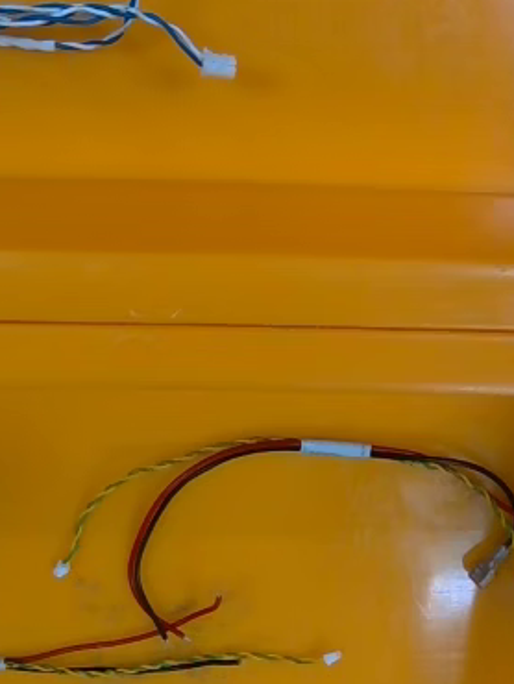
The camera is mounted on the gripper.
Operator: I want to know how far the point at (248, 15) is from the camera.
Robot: Around 7.6 in.
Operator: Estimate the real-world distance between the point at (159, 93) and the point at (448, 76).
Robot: Around 3.1 in.
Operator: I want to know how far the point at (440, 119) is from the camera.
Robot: Around 8.2 in.
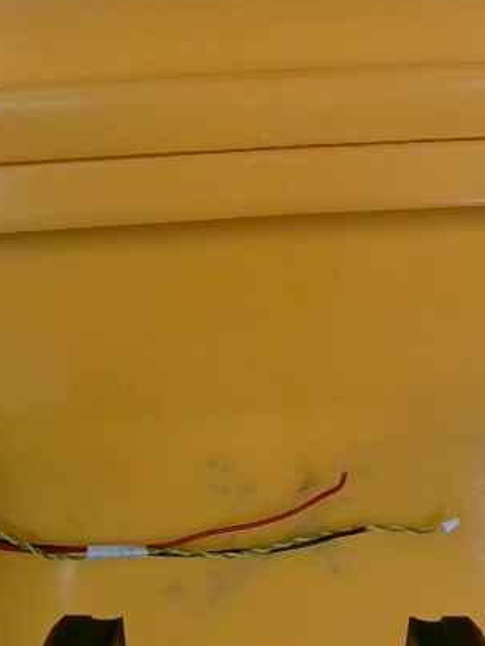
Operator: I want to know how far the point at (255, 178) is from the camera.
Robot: Around 5.7 in.
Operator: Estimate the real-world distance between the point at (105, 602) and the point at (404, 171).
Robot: Around 8.4 in.
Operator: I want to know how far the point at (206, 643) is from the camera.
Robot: Around 10.5 in.
